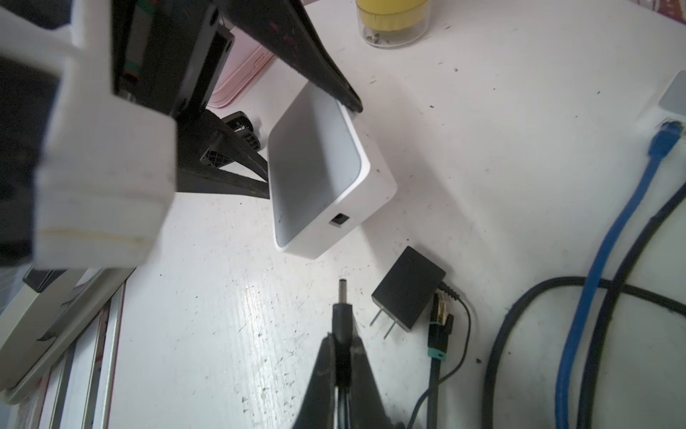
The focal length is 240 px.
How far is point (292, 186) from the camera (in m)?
0.14
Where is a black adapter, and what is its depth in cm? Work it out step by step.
Pixel: (406, 289)
Edges: (388, 315), (428, 259)
Size in pixels = √((428 - 388)² + (315 - 259)²) = 69 px
Physical size ≈ 5.0 cm
Depth = focal length · physical size / size in pixels = 240 · 5.0 / 69 = 17.4 cm
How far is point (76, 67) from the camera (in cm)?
5.1
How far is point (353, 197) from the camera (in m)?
0.11
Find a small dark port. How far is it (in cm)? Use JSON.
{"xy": [341, 218], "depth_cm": 11.9}
